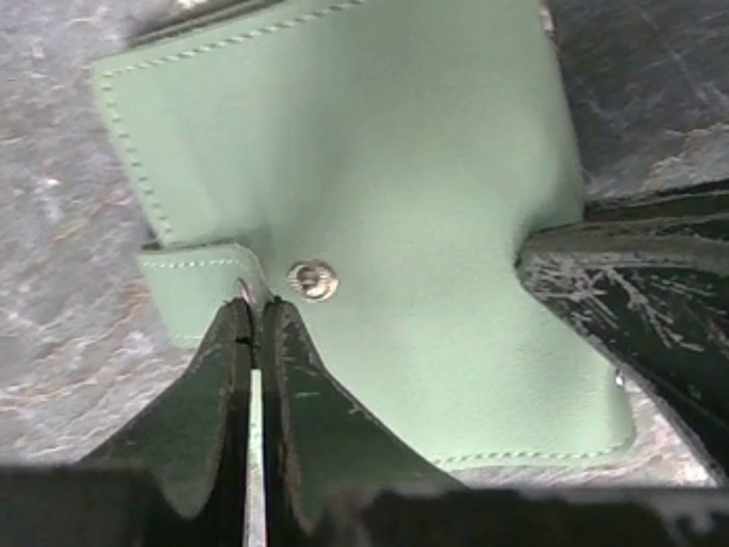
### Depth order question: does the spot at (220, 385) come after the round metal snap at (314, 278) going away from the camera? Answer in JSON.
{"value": false}

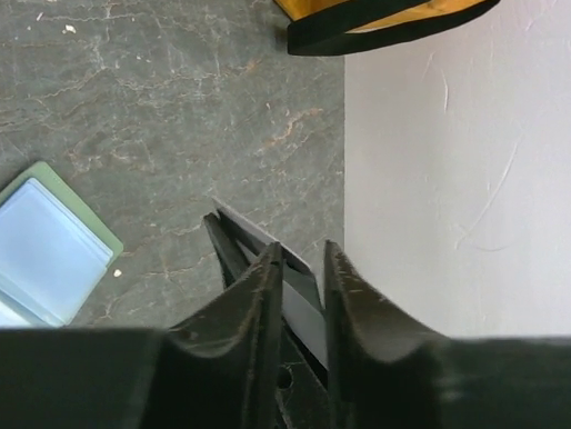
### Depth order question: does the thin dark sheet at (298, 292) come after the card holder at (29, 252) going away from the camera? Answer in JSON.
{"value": false}

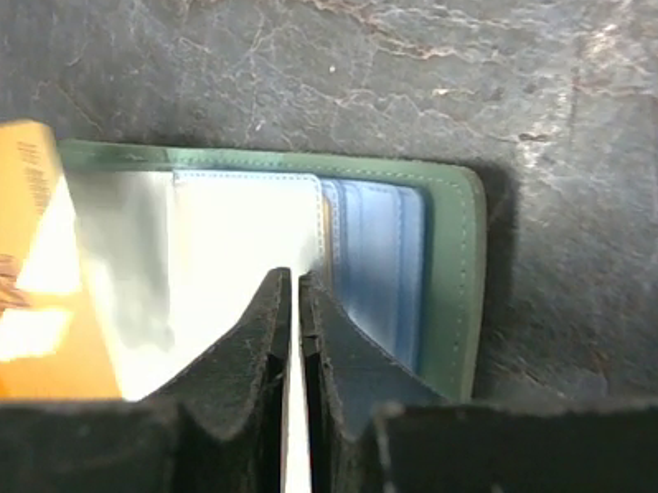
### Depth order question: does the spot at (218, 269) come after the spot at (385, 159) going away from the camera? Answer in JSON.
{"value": true}

